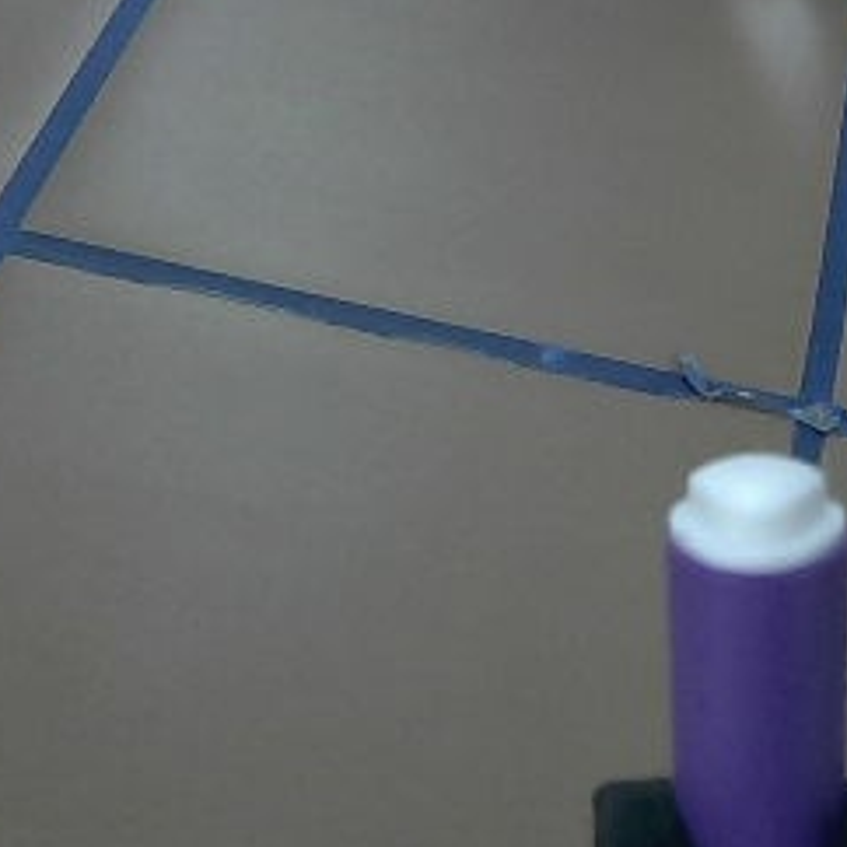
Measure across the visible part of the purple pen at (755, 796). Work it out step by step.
Real span ≈ 1.4 cm
Opposite edges: (680, 796), (841, 796)
Apparent span = 841 - 680 = 161 px
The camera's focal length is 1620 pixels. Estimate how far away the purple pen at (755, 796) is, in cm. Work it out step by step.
Distance from the camera = focal length × real span / apparent span = 1620 × 1.4 / 161 = 14.1 cm
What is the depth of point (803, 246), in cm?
51.2
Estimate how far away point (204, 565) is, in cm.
41.5
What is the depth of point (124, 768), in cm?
37.9
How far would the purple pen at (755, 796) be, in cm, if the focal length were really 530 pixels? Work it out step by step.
Distance from the camera = focal length × real span / apparent span = 530 × 1.4 / 161 = 4.6 cm
